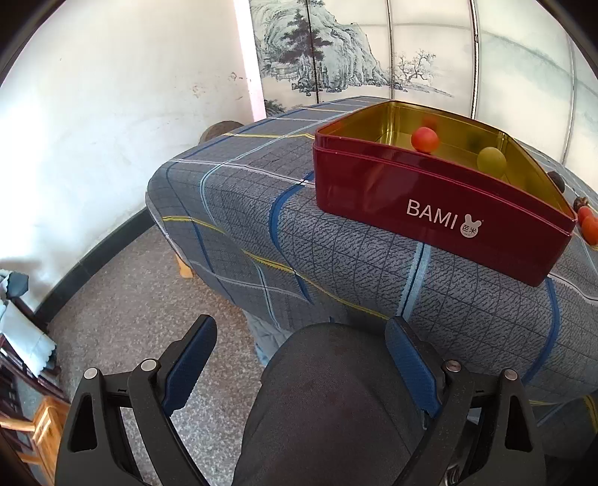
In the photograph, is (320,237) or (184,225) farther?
(184,225)

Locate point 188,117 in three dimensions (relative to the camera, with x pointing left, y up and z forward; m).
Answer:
(0.730, 0.893, 1.198)

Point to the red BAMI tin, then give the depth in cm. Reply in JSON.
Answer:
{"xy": [429, 213], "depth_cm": 10.7}

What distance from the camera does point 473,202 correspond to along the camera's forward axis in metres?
0.088

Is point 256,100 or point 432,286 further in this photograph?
point 256,100

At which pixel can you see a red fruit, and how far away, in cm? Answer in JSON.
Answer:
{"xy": [425, 140], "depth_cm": 20.2}

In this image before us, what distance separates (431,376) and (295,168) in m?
0.193

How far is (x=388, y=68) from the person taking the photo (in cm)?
86.0

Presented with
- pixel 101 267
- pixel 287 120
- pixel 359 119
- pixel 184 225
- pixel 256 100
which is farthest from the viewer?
pixel 256 100

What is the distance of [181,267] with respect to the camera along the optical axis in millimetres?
974

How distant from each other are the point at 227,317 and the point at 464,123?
0.874 metres

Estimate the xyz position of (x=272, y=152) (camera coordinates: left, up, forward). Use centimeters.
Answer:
(3.0, 11.2, 23.9)

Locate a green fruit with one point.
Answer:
(491, 159)

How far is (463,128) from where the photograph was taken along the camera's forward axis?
21.5 cm

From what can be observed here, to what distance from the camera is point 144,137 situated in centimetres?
103.1

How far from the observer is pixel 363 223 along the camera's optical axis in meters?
0.138

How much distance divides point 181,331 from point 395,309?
86.5 cm

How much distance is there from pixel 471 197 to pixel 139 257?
1436mm

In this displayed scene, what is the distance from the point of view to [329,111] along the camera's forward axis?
413 mm

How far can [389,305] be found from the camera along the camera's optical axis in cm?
12.5
